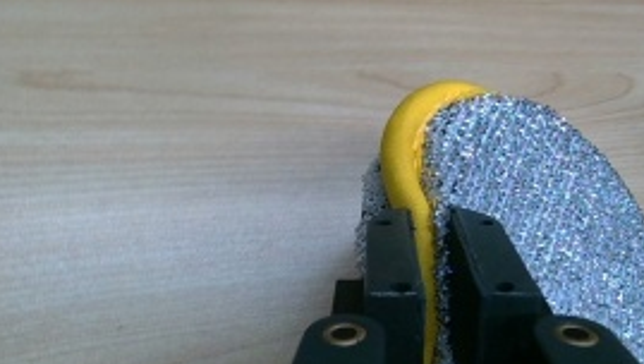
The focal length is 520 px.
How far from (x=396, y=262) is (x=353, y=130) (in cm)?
12.1

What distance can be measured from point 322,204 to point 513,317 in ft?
0.373

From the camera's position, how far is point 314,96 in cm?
20.5

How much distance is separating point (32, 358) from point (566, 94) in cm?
22.7

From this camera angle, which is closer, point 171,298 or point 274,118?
point 171,298

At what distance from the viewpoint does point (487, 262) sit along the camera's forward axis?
83 mm

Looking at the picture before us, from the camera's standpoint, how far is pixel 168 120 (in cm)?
18.8

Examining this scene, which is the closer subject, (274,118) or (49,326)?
(49,326)

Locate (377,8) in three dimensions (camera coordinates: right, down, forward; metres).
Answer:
(0.025, -0.076, 0.235)

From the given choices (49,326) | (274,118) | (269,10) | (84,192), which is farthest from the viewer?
(269,10)

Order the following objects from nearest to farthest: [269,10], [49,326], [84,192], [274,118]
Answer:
[49,326]
[84,192]
[274,118]
[269,10]

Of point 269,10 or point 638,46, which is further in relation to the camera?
point 638,46

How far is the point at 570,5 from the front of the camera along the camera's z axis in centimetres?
26.4

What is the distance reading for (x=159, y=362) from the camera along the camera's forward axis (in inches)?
5.89

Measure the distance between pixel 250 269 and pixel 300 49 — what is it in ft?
0.311

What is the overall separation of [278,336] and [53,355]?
6.1 cm

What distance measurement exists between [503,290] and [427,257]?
0.090 feet

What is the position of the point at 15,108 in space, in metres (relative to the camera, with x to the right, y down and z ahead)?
(-0.098, -0.023, 0.180)

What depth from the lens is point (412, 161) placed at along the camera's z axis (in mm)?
121

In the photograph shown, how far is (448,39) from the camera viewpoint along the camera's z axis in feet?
0.769

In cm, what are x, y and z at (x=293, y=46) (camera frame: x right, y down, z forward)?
(-1.1, -5.4, 21.5)

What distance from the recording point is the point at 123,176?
17.5 centimetres

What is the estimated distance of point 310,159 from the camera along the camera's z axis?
191mm
